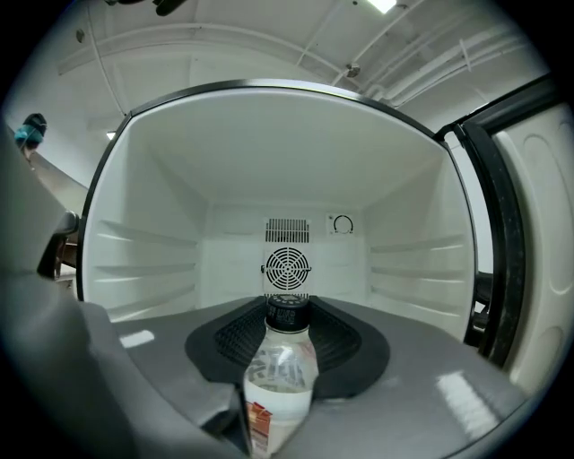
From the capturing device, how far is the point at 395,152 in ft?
0.401

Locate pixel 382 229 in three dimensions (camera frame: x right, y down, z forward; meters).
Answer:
(0.181, 0.005, 0.227)

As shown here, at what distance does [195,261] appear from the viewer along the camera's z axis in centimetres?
22.2

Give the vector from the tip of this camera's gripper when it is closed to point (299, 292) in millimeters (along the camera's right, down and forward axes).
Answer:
(30, 78, 147)

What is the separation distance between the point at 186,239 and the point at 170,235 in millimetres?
38

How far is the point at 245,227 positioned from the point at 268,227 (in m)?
0.047

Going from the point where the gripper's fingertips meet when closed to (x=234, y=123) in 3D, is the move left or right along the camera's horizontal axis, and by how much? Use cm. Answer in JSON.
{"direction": "left", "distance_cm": 4.3}

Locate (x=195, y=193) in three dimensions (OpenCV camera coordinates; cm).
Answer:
(-16.5, -6.1, 21.2)

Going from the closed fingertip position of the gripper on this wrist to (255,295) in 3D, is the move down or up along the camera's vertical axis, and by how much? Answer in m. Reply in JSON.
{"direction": "down", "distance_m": 0.082}

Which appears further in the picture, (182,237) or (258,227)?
(258,227)

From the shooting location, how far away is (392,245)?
20.1cm

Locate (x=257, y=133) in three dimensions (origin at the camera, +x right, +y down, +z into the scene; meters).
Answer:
(-0.029, -0.094, 0.118)

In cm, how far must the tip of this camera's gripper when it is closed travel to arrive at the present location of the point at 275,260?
15.6

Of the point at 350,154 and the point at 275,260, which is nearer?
the point at 350,154

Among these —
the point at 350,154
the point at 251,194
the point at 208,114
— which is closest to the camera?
the point at 208,114

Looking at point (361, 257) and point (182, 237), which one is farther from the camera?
point (361, 257)

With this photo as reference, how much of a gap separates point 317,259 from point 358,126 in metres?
0.231

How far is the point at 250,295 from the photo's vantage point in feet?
0.807

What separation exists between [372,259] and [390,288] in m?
0.069

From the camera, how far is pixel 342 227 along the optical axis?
11.15 inches

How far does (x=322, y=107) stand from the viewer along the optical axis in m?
0.088

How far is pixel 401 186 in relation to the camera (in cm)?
17.8

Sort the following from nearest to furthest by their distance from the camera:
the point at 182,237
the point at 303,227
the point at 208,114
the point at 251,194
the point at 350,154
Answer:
the point at 208,114 < the point at 350,154 < the point at 182,237 < the point at 251,194 < the point at 303,227

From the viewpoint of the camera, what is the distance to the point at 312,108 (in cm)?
9.0

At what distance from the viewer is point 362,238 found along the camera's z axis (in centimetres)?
28.0

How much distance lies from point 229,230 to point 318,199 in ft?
0.627

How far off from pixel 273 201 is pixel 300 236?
3.58 inches
